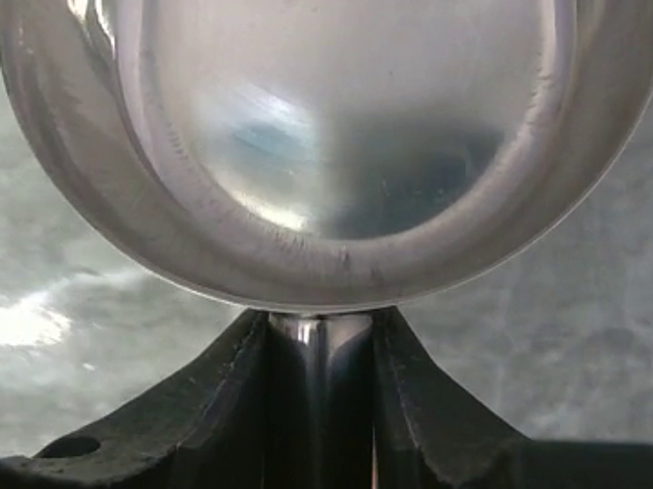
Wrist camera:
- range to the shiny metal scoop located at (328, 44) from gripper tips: 6 cm
